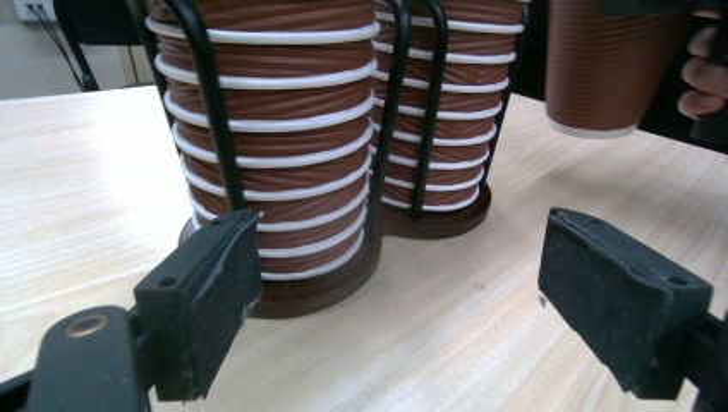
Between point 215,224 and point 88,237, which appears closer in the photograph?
point 215,224

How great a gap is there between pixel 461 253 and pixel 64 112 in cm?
38.8

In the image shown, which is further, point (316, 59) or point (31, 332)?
point (31, 332)

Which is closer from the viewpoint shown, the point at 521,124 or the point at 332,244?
the point at 332,244

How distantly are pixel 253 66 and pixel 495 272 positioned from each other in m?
0.160

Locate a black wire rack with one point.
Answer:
[390, 112]

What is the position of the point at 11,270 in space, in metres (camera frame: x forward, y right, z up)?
(0.180, -0.171, -0.031)

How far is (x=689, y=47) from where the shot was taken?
0.782 feet

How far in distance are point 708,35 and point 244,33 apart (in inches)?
10.82

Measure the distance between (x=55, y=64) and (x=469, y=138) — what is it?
1.525 m

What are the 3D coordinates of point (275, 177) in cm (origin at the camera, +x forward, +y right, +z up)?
(14.1, -3.4, 1.1)

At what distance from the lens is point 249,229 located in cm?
9.4

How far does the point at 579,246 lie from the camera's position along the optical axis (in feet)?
0.272

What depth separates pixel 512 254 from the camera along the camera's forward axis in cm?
21.9

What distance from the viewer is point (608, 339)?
0.075m

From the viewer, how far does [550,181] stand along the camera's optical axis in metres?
0.307

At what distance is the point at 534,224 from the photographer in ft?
0.819

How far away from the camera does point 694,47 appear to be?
235 millimetres
